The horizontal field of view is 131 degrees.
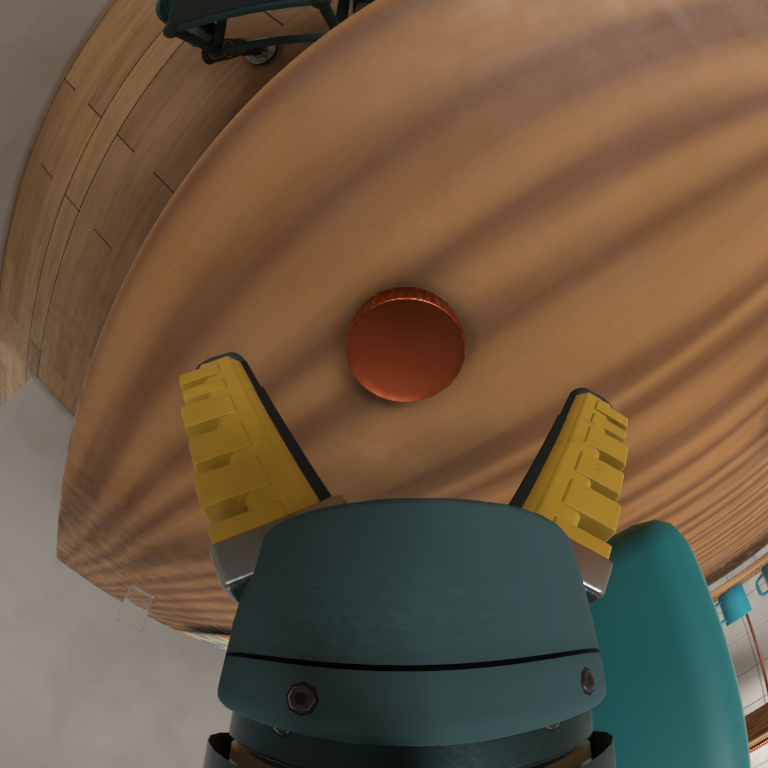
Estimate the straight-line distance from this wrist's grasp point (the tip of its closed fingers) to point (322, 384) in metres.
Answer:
0.084

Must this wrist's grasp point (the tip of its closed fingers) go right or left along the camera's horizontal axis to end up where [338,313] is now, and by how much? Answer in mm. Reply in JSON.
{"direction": "left", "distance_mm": 32}

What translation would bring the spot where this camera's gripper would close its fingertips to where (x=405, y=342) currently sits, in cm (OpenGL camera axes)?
(0.1, 2.7, -3.7)

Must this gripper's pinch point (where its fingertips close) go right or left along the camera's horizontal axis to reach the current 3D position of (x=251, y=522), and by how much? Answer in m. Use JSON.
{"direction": "left", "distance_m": 0.034}

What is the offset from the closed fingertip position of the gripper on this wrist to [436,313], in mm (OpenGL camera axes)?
(14, 39, -28)

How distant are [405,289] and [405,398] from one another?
56 mm

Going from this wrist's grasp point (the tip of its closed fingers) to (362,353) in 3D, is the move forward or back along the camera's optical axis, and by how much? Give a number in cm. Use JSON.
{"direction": "forward", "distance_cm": 4.1}

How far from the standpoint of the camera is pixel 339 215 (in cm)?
13.6

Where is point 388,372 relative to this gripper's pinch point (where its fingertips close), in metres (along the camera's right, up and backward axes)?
(-0.007, 0.013, -0.047)

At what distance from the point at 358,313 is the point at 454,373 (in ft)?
0.181

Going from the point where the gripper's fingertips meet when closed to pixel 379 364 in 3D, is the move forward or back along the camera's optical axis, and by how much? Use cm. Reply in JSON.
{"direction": "forward", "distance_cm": 4.4}

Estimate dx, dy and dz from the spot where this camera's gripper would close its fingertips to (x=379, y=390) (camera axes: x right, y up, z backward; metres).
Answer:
(-0.012, 0.004, -0.053)

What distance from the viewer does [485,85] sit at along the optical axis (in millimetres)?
97

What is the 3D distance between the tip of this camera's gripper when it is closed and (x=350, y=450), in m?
0.112

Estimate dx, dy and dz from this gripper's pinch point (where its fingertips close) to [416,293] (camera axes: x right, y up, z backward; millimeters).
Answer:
(5, 48, -28)

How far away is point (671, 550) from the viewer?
8.5 centimetres

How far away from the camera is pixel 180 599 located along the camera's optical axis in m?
0.549

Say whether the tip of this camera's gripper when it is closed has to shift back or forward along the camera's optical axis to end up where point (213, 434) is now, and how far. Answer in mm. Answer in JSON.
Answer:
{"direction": "back", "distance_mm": 45}

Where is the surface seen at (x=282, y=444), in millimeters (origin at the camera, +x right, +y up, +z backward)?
(-24, -14, -76)

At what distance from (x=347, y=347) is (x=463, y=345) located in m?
0.055
